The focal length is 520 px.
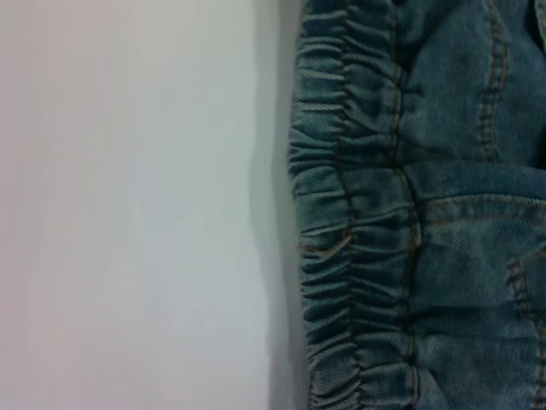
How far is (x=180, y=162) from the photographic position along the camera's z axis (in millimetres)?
174

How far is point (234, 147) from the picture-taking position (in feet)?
0.598

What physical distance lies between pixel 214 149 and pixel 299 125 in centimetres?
3.3

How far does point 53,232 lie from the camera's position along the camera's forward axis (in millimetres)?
157

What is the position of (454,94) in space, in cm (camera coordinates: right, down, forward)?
(7.4, -4.4, 20.6)

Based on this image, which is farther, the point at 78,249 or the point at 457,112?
the point at 457,112

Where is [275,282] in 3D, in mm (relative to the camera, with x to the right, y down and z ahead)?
(3, 27, 186)

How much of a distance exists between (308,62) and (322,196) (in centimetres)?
4.9

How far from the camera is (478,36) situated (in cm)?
20.7

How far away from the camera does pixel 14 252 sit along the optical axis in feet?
0.499

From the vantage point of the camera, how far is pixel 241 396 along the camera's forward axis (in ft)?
0.581

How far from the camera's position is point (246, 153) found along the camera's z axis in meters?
0.184

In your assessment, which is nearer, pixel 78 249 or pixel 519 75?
pixel 78 249

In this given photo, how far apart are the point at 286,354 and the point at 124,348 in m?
0.057

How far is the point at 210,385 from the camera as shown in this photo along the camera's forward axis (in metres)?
0.173

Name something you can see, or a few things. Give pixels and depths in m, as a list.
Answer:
- gathered waistband (358,222): 0.190 m
